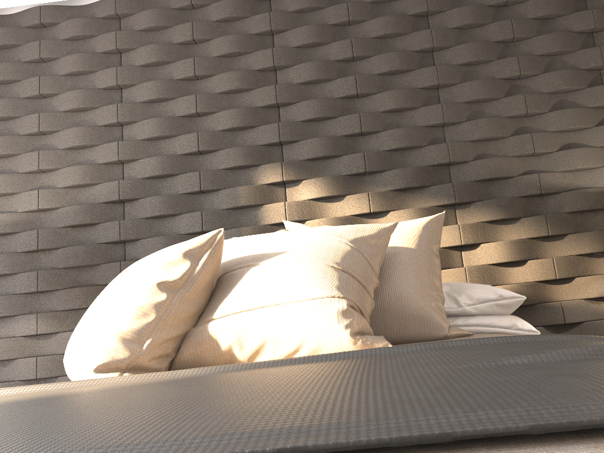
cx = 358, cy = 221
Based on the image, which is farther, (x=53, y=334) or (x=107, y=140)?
(x=107, y=140)

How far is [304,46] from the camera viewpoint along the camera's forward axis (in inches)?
103

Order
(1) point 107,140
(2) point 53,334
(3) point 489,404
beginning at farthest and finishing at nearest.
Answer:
(1) point 107,140 → (2) point 53,334 → (3) point 489,404

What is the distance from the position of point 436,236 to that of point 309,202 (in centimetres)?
80

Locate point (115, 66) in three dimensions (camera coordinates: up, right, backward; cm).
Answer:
(80, -125, -268)

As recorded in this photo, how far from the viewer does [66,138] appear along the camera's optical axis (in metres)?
2.58

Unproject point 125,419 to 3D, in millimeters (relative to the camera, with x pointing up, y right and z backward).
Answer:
(-227, -269, -596)

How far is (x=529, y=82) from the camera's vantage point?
2550 mm

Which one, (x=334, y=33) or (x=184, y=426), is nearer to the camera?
(x=184, y=426)

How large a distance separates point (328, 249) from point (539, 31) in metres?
1.80

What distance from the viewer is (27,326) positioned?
7.93 ft

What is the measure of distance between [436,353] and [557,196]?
5.68 feet

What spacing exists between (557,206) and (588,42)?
0.86 m

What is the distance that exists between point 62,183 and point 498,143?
214 cm

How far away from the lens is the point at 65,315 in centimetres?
244

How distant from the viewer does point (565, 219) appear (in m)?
2.40

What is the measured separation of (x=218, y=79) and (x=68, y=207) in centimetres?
96

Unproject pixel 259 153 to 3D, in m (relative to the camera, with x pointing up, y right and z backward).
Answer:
(0.33, -0.49, -2.53)

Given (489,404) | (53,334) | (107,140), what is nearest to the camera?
(489,404)

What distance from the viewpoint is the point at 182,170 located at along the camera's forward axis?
8.32 ft

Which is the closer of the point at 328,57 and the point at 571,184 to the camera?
the point at 571,184

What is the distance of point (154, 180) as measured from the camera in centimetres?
255

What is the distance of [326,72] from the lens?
8.45 feet
